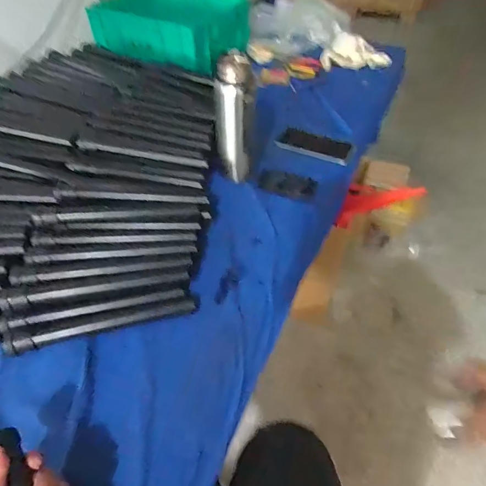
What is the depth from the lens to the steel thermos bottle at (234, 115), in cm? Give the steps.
Opposite edges: (234, 49), (231, 180)
Physical size across the view ≈ 24.0 cm
Size in the image = √((234 − 231)² + (180 − 49)²) = 131 px
Focal length ≈ 360 px
Distance = focal length × physical size ÷ size in the image = 360 × 24.0 ÷ 131 = 66.0 cm
